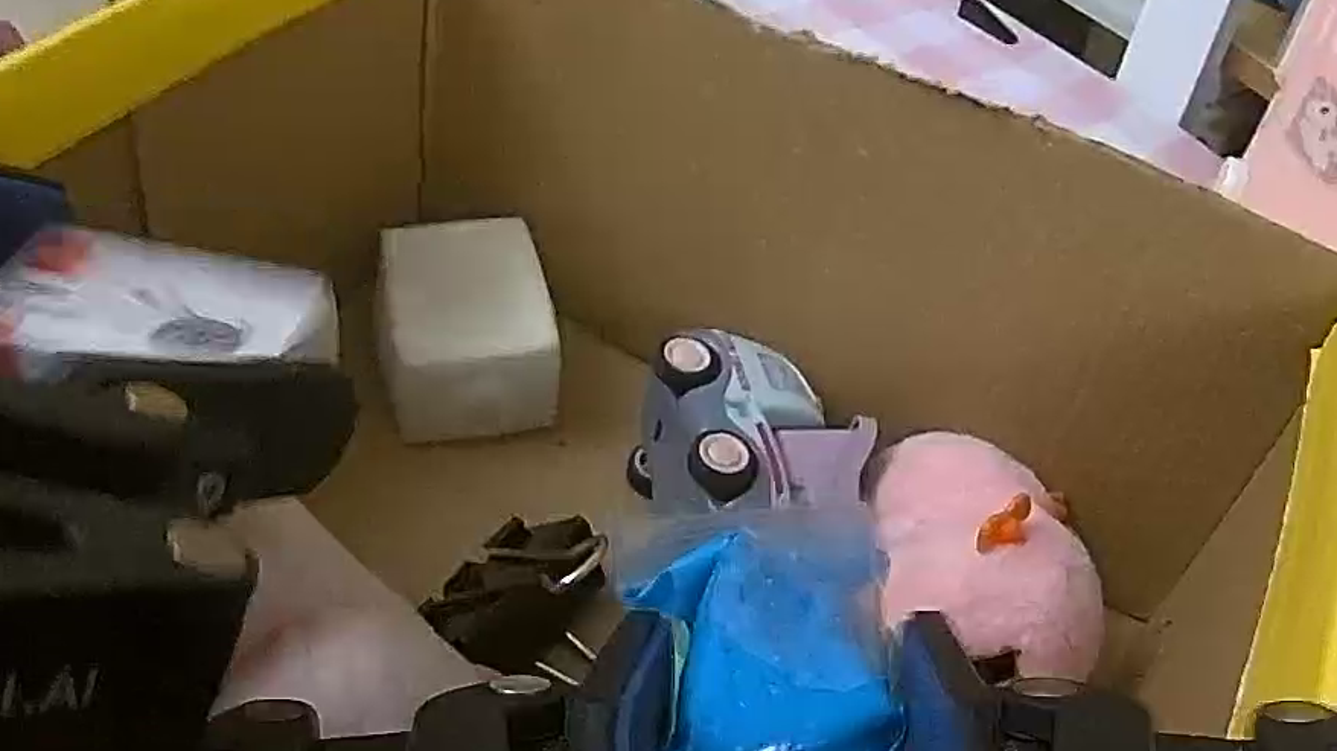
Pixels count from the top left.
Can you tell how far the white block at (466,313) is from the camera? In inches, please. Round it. 11 in
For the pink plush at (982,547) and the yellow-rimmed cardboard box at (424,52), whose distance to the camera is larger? the yellow-rimmed cardboard box
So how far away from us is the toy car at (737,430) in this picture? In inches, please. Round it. 10 in
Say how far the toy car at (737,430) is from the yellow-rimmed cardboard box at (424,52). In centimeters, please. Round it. 13 cm
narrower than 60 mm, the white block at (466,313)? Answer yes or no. yes
